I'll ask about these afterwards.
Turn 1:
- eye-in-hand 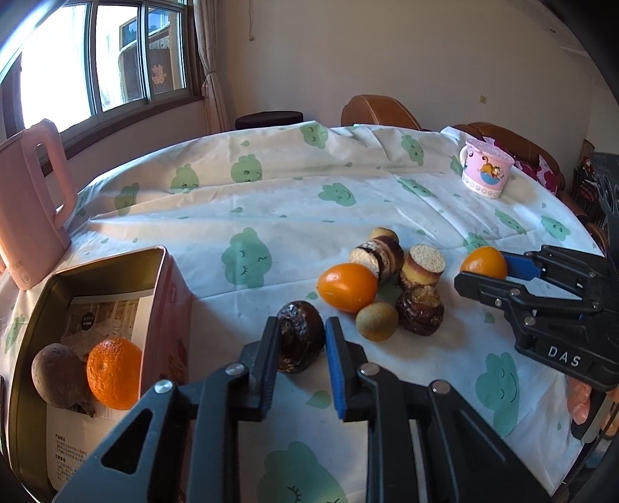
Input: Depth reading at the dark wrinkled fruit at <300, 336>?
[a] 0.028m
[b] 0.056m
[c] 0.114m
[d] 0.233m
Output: c
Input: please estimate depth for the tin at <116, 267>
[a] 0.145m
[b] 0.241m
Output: a
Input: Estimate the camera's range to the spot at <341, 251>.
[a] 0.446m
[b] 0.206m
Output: b
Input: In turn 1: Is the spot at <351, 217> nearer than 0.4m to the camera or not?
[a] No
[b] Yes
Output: b
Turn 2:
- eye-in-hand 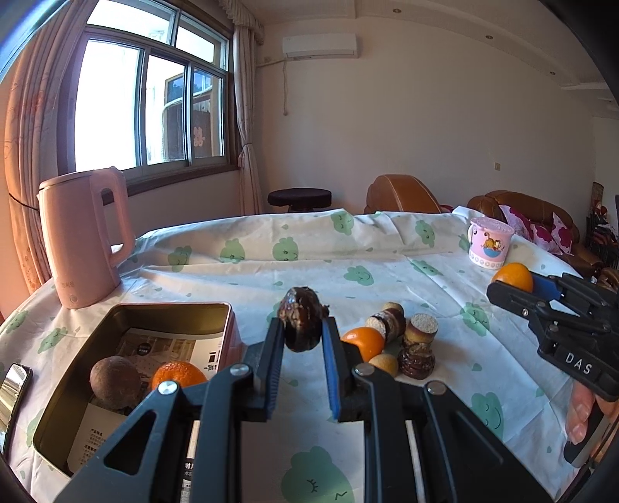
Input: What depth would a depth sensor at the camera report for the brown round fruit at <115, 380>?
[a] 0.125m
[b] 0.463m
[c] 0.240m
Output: a
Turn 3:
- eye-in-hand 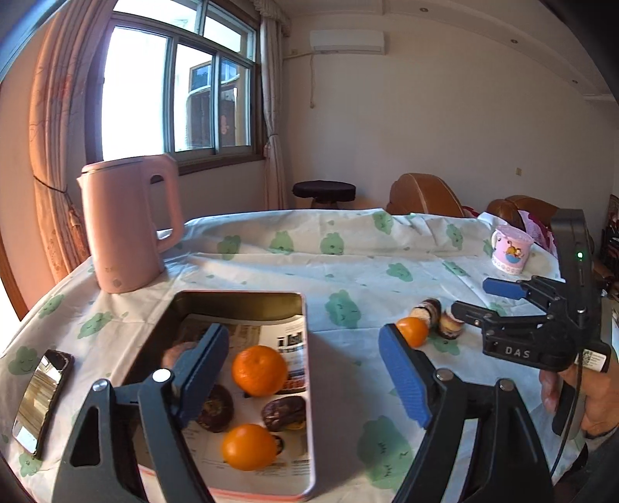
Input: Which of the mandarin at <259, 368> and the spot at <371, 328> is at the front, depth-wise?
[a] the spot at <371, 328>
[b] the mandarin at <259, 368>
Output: b
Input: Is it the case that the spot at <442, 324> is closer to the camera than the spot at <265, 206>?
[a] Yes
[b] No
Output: a
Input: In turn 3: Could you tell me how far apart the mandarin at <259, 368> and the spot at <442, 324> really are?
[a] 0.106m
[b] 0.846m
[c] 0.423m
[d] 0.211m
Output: d
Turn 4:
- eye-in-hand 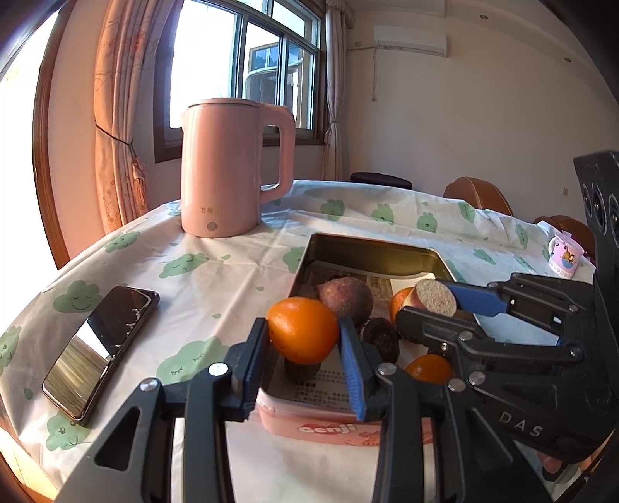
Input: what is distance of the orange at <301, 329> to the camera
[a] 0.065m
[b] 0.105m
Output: b
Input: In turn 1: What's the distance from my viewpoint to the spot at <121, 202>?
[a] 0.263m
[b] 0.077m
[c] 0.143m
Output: a
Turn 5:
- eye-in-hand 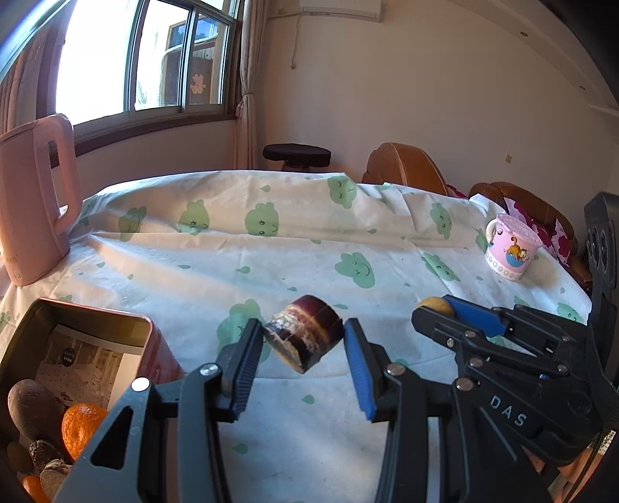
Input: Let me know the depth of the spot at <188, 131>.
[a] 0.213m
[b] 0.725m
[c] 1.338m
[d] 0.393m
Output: c
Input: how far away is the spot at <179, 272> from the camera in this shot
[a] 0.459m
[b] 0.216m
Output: b
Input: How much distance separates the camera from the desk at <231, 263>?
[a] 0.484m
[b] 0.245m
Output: b
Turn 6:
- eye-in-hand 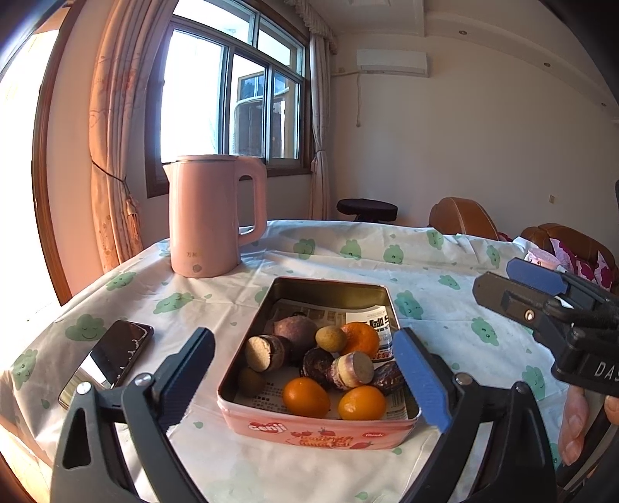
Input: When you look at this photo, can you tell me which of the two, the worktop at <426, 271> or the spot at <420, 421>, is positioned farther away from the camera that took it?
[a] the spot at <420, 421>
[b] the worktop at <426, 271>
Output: b
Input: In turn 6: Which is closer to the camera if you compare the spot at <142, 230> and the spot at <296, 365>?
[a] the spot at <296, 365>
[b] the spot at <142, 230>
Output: a
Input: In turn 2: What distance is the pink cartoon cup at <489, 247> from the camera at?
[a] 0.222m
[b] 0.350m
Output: b
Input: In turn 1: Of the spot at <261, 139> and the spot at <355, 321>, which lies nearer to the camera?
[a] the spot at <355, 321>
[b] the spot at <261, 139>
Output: a
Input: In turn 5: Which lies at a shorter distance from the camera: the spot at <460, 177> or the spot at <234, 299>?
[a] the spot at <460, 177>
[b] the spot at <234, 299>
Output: b
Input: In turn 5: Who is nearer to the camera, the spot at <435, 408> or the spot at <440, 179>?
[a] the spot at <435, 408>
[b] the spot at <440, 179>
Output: a
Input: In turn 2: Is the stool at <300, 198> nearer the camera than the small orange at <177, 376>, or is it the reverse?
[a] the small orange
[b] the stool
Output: a
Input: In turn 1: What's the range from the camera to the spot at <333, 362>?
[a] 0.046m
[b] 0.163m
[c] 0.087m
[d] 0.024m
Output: c
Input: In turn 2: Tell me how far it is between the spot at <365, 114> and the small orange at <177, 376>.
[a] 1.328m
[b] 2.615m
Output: b
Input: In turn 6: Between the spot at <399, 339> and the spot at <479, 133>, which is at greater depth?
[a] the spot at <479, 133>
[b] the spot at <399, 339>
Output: a
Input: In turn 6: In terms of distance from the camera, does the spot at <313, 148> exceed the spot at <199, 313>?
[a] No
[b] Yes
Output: b
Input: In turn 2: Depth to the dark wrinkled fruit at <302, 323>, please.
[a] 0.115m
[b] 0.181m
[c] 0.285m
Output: a
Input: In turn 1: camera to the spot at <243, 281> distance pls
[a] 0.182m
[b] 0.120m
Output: a
